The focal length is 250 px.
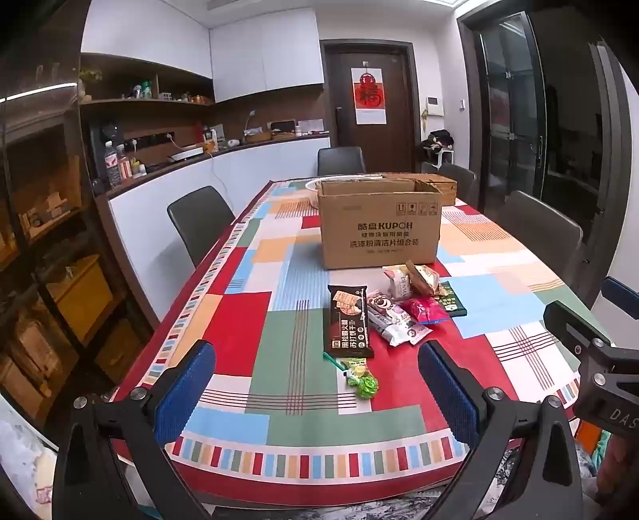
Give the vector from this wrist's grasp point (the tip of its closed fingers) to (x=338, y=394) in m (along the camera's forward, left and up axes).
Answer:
(0.130, -0.025, -0.107)

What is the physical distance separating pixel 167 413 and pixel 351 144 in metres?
2.75

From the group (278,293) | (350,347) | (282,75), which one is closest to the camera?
(350,347)

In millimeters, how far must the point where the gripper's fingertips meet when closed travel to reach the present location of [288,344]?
220

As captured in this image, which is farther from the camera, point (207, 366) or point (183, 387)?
point (207, 366)

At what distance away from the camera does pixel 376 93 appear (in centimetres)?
205.0

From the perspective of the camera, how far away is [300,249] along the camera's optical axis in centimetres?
57.8

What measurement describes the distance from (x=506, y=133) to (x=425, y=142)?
982mm

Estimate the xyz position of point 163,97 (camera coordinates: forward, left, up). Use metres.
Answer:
(1.236, 1.171, 1.335)

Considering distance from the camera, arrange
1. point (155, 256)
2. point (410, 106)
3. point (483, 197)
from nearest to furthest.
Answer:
point (155, 256)
point (483, 197)
point (410, 106)

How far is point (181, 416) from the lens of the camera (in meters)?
0.07

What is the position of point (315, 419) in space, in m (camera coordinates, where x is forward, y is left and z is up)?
(0.235, 0.001, -0.160)

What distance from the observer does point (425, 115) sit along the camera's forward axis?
1.99 meters

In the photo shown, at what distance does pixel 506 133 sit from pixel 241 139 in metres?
2.41

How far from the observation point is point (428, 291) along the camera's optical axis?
13.30 inches

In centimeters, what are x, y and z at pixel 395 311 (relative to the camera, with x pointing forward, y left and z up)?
(35.5, -11.8, -5.9)

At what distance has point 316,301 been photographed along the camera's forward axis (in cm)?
41.1

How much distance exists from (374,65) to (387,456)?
2.96 m

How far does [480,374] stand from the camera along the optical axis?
0.24 metres

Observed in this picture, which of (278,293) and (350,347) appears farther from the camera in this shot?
(278,293)

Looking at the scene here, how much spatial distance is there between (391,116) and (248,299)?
2.62 meters

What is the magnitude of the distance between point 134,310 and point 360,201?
1183mm

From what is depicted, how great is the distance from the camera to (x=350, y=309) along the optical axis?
34.3 cm

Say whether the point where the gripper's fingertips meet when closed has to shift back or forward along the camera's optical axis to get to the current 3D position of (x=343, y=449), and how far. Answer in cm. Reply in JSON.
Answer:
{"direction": "forward", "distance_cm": 7.0}

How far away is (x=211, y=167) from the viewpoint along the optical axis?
1.57m

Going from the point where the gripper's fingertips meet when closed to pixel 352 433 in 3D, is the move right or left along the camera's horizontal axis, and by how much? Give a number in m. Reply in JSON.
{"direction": "right", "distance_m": 0.038}

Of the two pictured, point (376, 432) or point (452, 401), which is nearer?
point (452, 401)
